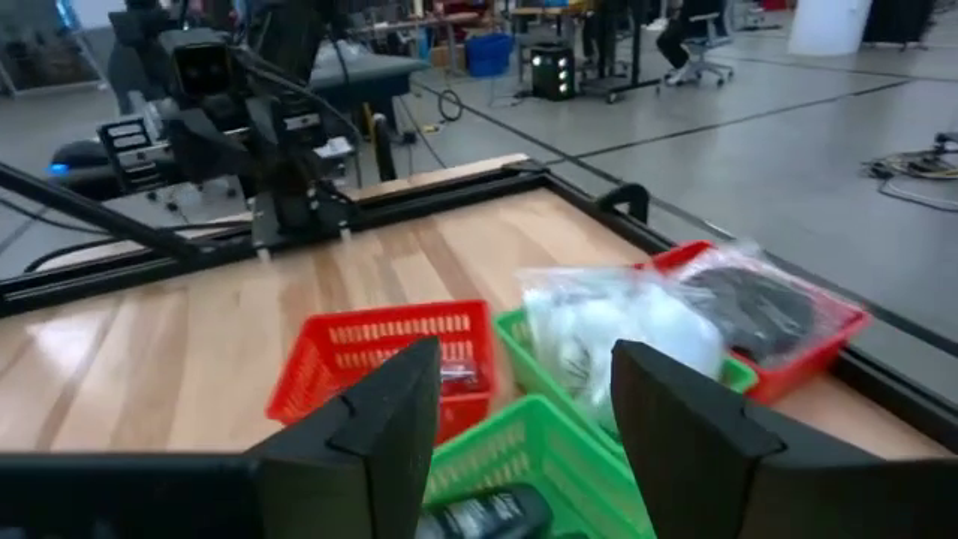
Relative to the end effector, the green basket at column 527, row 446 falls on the right.
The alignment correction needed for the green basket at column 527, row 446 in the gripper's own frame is 2.0 centimeters to the right and 15.7 centimeters down.
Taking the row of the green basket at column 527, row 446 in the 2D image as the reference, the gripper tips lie above it.
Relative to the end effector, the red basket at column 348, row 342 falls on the left.
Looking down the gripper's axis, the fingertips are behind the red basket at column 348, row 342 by 26.9 centimeters.
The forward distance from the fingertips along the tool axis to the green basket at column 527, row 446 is 15.5 centimeters.
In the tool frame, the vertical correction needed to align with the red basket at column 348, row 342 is 14.4 centimeters down.
